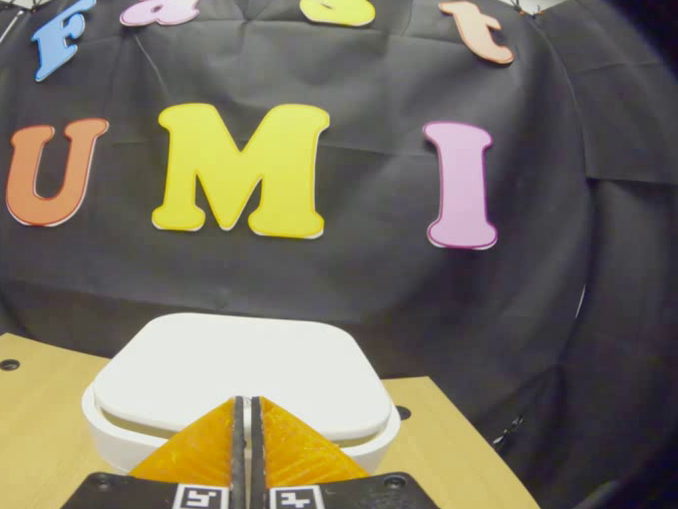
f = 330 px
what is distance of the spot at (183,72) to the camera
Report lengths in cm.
53.3 centimetres
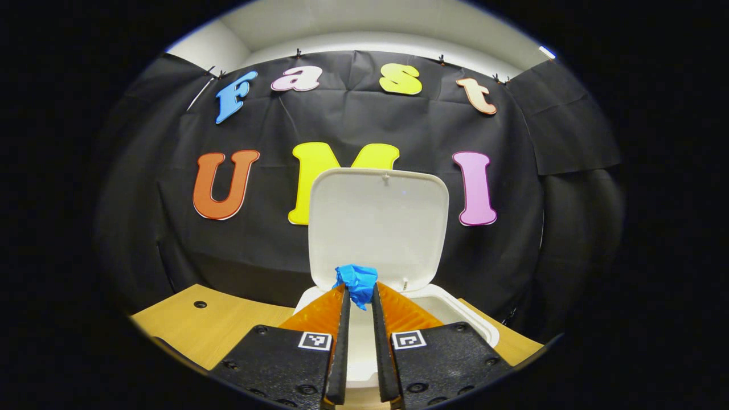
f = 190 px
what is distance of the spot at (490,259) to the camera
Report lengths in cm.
53.0 centimetres
